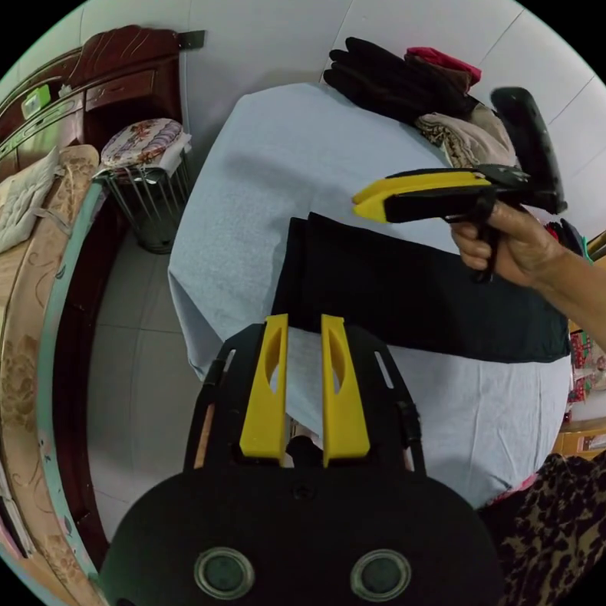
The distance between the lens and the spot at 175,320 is 0.887 m.
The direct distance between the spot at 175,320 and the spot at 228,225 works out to 0.856 m.
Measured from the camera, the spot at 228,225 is 0.214 m away.
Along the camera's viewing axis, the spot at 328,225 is 0.234 m out.
